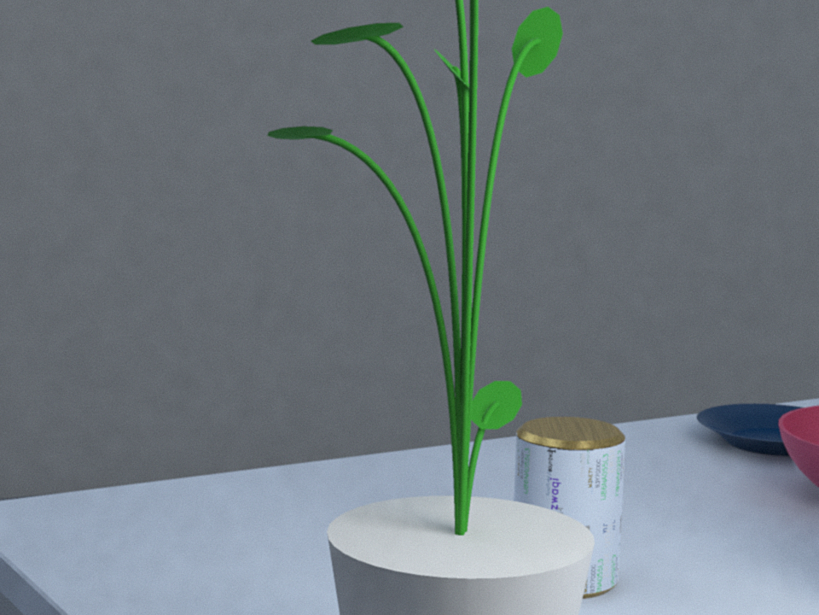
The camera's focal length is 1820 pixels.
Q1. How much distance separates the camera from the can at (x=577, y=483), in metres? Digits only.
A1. 1.21

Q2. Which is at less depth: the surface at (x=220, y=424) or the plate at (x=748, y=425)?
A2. plate at (x=748, y=425)

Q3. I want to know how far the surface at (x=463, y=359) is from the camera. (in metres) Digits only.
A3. 0.93

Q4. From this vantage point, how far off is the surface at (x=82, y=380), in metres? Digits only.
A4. 4.19

